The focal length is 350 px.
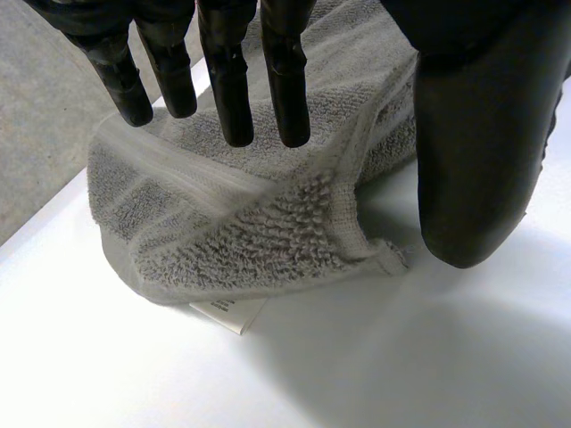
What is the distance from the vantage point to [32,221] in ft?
1.861

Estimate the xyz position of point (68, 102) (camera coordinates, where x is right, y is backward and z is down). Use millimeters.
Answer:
(-375, -596, -198)

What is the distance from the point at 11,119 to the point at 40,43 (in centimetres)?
13.3

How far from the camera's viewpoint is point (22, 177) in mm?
576

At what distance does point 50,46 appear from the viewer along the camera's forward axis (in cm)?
56.7

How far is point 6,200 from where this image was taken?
56.9 cm

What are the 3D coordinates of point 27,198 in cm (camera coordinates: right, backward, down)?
(-43.7, -58.5, -3.1)

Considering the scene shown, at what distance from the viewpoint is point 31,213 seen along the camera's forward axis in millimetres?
591

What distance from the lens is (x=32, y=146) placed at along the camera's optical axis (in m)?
0.577

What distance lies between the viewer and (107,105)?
2.081ft

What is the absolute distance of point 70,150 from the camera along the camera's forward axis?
611 mm

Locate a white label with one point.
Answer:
(230, 312)

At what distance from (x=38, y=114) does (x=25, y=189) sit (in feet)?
0.416

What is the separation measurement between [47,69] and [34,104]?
0.202ft
